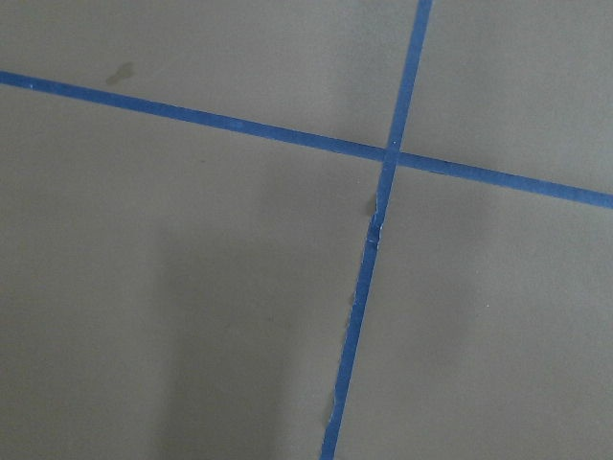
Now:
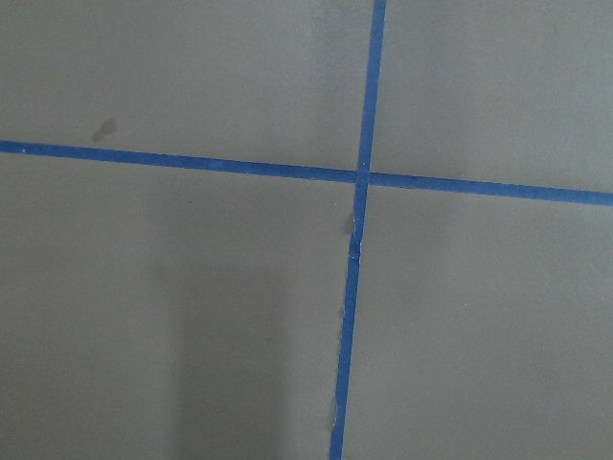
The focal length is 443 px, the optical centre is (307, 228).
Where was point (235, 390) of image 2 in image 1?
[226, 370]
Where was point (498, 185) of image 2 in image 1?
[536, 181]
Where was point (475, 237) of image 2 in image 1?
[506, 234]
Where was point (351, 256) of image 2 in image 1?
[370, 239]
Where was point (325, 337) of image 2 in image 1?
[330, 324]
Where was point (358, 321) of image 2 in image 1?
[369, 311]
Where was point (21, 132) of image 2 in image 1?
[31, 66]
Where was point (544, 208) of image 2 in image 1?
[583, 212]
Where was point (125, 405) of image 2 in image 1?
[105, 373]
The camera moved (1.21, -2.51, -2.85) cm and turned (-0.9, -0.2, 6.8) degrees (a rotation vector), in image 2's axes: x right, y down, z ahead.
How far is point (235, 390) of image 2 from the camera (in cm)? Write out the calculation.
Same point in image 1: (226, 370)
Lens distortion: small
With the camera's turn undone = (226, 370) rotated by (0.9, 0.2, -6.8) degrees = (245, 371)
Parallax in y = 371 - 390 = -19 px
Pixels from centre = 371 - 228 = 143 px
Depth = (focal length × move down - pixels from centre × move ahead) / parallax = (443 × (-2.51) - 143 × (-2.85)) / (-19) = (-1111.93 - (-407.55)) / (-19) = -704.38 / (-19) = 37.1 cm
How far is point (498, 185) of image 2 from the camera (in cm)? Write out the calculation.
Same point in image 1: (536, 181)
Lens distortion: small
With the camera's turn undone = (536, 181) rotated by (0.9, 0.2, -6.8) degrees = (531, 147)
Parallax in y = 147 - 185 = -38 px
Pixels from centre = 147 - 228 = -81 px
Depth = (focal length × move down - pixels from centre × move ahead) / parallax = (443 × (-2.51) - (-81) × (-2.85)) / (-38) = (-1111.93 - 230.85) / (-38) = -1342.78 / (-38) = 35.3 cm
